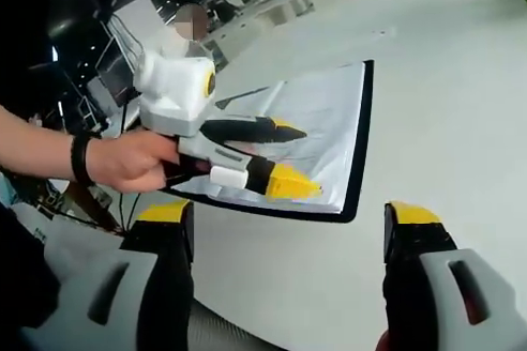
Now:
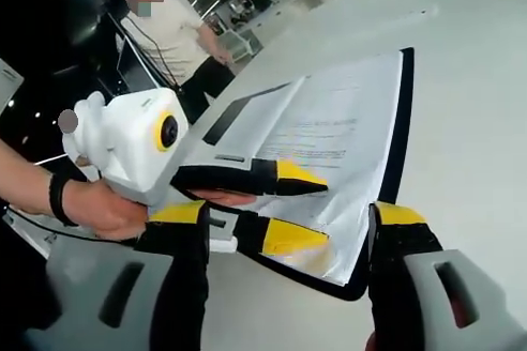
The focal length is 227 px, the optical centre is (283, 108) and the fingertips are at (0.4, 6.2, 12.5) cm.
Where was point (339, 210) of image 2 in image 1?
[325, 163]
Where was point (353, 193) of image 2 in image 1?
[334, 153]
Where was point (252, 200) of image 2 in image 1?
[256, 149]
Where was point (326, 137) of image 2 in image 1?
[305, 122]
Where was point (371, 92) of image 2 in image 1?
[339, 92]
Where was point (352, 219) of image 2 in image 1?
[336, 169]
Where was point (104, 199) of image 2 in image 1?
[135, 143]
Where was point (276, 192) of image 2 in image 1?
[273, 139]
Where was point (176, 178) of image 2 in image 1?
[203, 127]
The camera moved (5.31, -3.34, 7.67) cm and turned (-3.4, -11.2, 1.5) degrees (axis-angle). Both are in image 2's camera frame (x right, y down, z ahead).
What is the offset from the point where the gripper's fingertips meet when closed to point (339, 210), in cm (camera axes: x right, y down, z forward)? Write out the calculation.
Same point in image 1: (325, 163)
Lens distortion: too large to triangulate
Depth ≈ 16.3 cm
Right of the camera ≈ 4.4 cm
Down from the camera ≈ 8.0 cm
From the fingertips = (right, down, depth) − fingertips = (4.4, 8.0, 16.3) − (0.4, 6.2, 12.5) = (4.0, 1.8, 3.8) cm
Would closing now pinch that exact spot? no
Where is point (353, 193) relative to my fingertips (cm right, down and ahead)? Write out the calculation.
Same point in image 1: (334, 153)
Lens distortion: too large to triangulate
Depth ≈ 17.0 cm
Right of the camera ≈ 5.7 cm
Down from the camera ≈ 6.9 cm
From the fingertips = (right, down, depth) − fingertips = (5.7, 6.9, 17.0) − (0.4, 6.2, 12.5) = (5.3, 0.7, 4.5) cm
Would closing now pinch that exact spot? no
